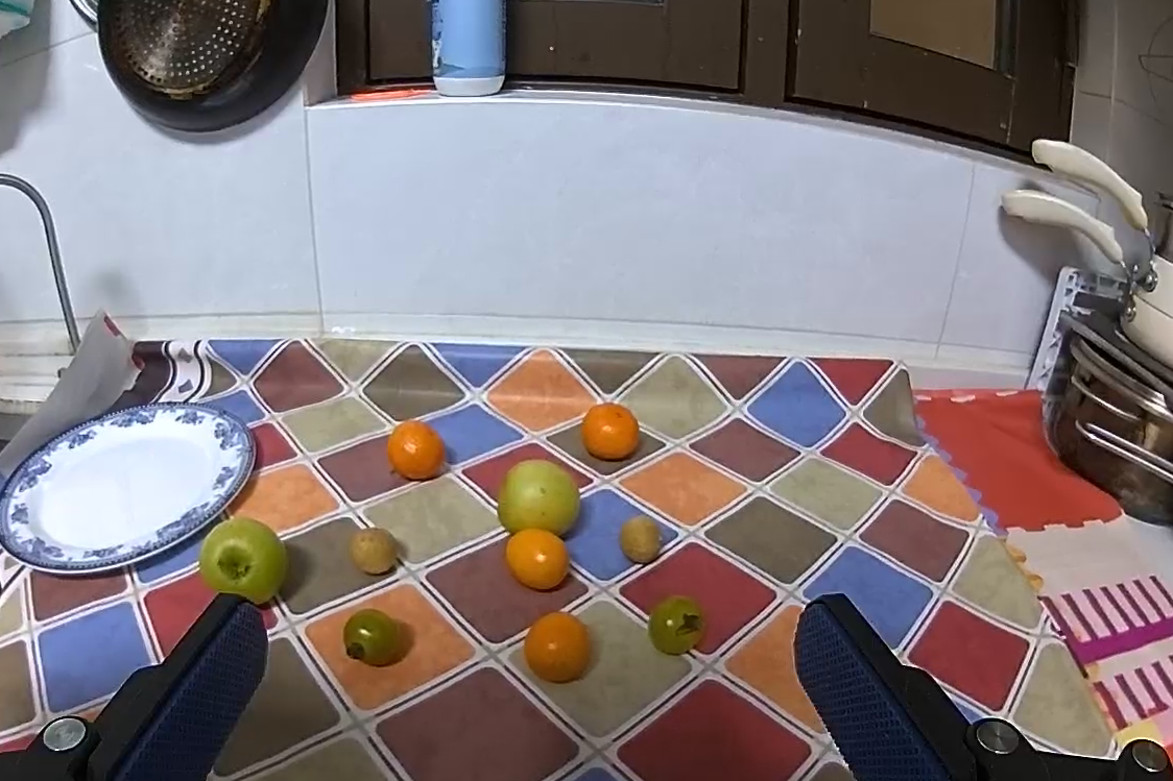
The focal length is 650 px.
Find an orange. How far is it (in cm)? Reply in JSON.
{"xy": [559, 645], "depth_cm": 29.0}
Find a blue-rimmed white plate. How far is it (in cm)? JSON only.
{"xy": [124, 486], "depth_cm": 41.6}
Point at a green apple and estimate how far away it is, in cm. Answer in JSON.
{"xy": [246, 561], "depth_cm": 31.3}
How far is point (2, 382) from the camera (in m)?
0.578
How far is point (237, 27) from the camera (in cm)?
40.2
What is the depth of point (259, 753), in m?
0.246
